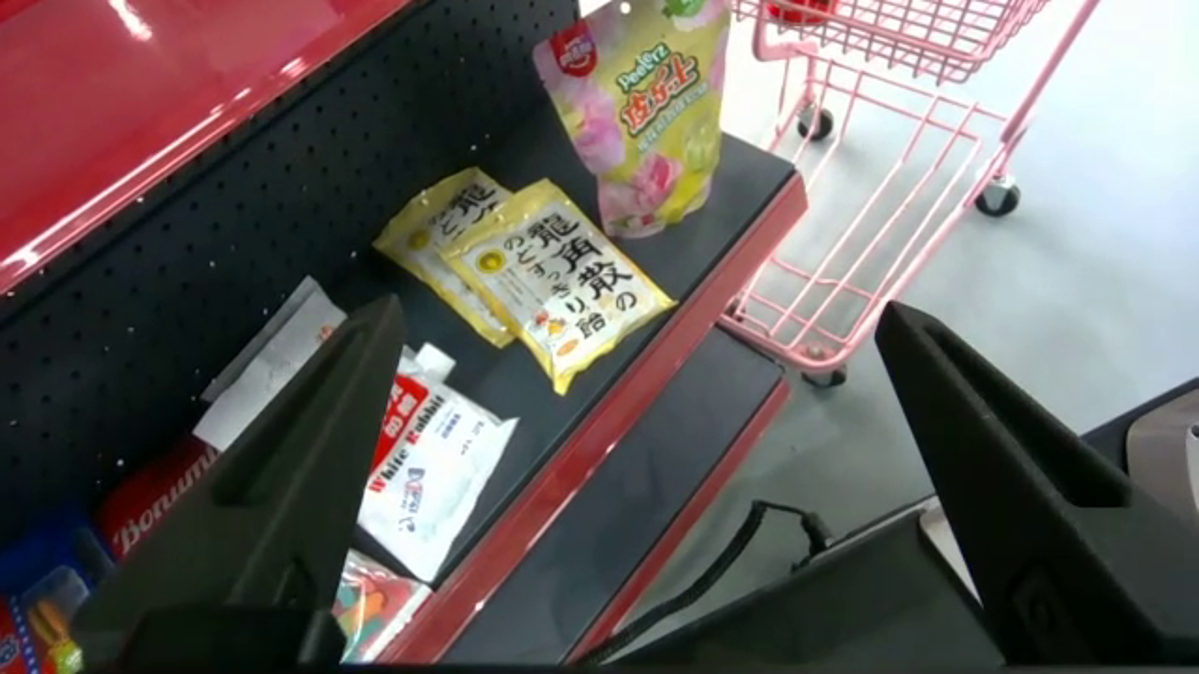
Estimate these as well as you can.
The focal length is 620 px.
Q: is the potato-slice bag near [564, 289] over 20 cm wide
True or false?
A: false
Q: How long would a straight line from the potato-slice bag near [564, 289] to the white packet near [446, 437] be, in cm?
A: 15.9
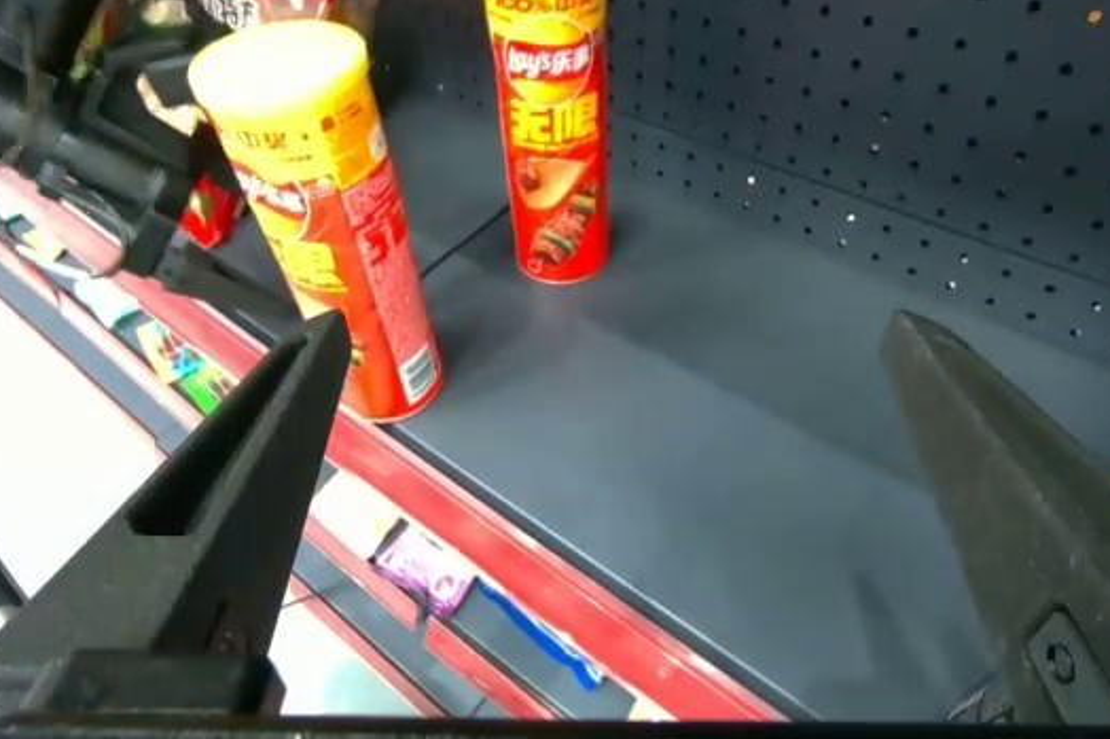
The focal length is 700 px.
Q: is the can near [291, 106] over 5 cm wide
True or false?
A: true
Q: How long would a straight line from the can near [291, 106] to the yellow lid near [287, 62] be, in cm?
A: 2.7
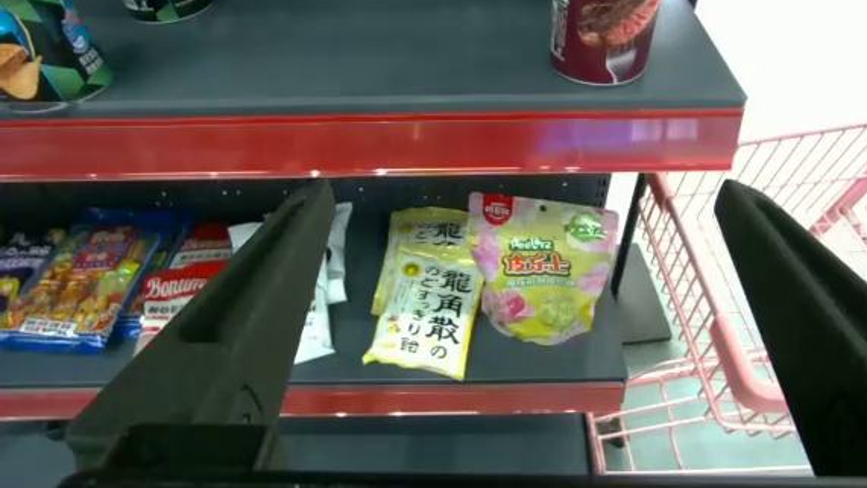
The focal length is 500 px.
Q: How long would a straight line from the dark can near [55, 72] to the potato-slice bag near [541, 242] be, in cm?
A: 43.6
